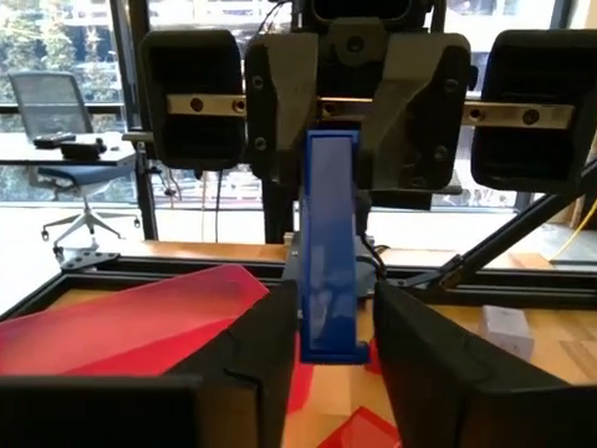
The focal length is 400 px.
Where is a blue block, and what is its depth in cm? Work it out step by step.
Position in the image: (326, 280)
Opposite edges: (326, 130), (334, 363)
Apparent size = √((334 - 326)² + (363 - 130)²) = 233 px
Actual size ≈ 6.0 cm
Depth = focal length × actual size / apparent size = 400 × 6.0 / 233 = 10.3 cm
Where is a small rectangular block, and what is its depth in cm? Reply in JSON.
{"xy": [504, 324], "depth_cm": 43.2}
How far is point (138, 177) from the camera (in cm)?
205.2
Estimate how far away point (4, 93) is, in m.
3.181
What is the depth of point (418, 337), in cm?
7.4
